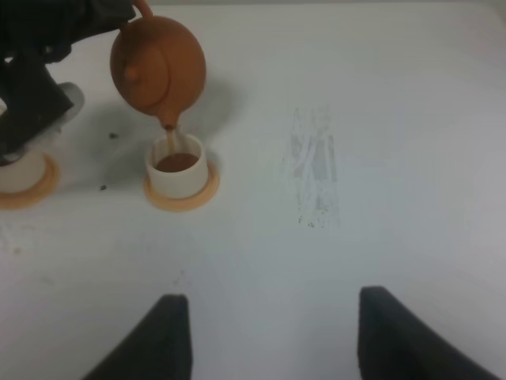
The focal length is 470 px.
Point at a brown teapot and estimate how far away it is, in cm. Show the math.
Pixel: (156, 55)
Edges: (116, 39), (200, 93)
Size in pixels = √((200 - 116)² + (93 - 39)²) = 100 px
Real size ≈ 7.2 cm
Distance from the camera = focal length × real size / size in pixels = 470 × 7.2 / 100 = 33.8 cm
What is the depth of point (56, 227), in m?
0.439
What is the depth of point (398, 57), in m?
0.611
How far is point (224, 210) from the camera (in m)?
0.450
